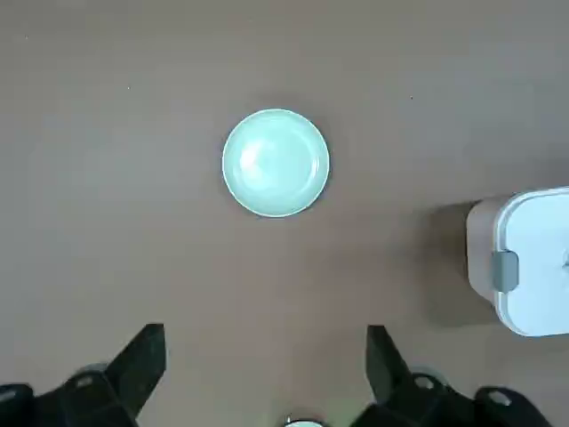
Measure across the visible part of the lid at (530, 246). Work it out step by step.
Real size ~ 23.7 cm
Edges: (530, 192), (530, 335)
Size in the image = 335 - 192 = 143 px
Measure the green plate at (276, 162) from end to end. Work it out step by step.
Real size ~ 19.8 cm
Edges: (276, 109), (276, 216)
Size in the image = 216 - 109 = 107 px
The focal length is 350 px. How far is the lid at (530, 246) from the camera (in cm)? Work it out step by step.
Depth = focal length * real size / size in the image = 350 * 23.7 / 143 = 58.0 cm
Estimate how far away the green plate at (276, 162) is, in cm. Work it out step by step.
Depth = focal length * real size / size in the image = 350 * 19.8 / 107 = 64.8 cm
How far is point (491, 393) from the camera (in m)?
0.091
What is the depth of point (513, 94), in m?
0.662
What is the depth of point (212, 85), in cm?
64.7
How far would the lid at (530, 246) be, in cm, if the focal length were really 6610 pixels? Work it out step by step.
Depth = focal length * real size / size in the image = 6610 * 23.7 / 143 = 1095.5 cm
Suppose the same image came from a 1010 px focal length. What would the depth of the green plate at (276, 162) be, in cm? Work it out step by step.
Depth = focal length * real size / size in the image = 1010 * 19.8 / 107 = 186.9 cm
